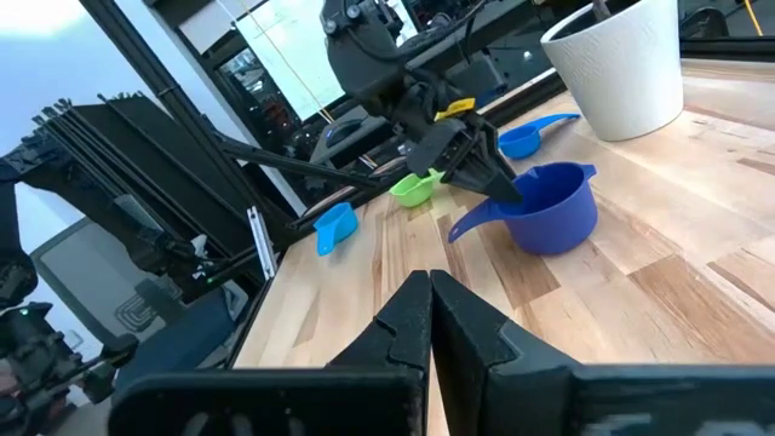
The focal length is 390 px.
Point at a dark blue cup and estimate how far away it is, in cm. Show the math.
Pixel: (550, 222)
Edges: (474, 208), (596, 208)
Span in the image = 596 - 474 = 122 px
Actual span ≈ 11.3 cm
Distance from the camera = focal length · actual span / span in the image = 390 · 11.3 / 122 = 36.1 cm
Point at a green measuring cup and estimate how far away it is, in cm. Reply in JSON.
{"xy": [413, 189], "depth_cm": 60.8}
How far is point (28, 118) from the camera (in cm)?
250.9
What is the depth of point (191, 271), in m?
0.86
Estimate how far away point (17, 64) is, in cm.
250.0
